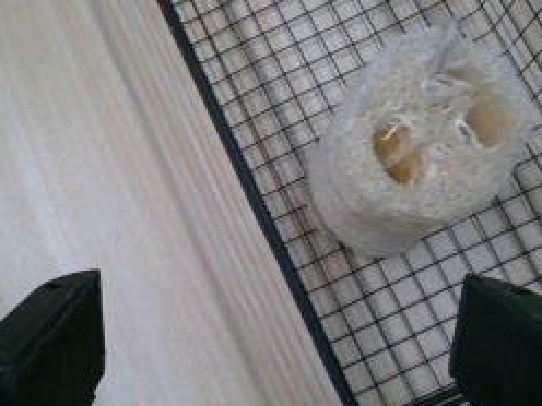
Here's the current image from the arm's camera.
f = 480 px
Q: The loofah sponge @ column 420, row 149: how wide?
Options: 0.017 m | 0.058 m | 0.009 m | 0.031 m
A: 0.058 m
